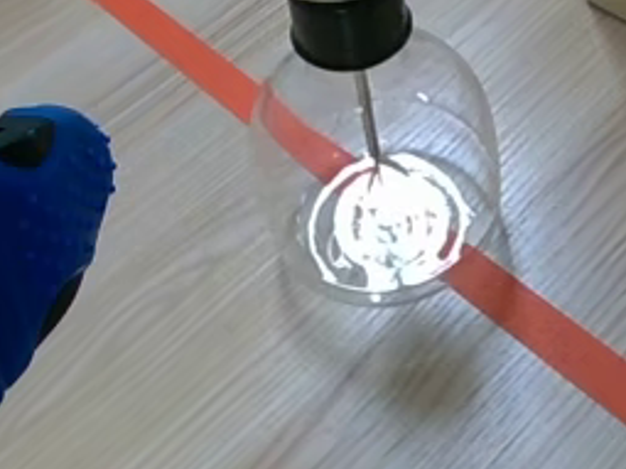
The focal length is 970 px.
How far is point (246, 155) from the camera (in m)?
0.437
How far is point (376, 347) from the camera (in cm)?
37.0
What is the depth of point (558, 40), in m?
0.463
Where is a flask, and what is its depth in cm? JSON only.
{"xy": [374, 136], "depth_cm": 32.5}
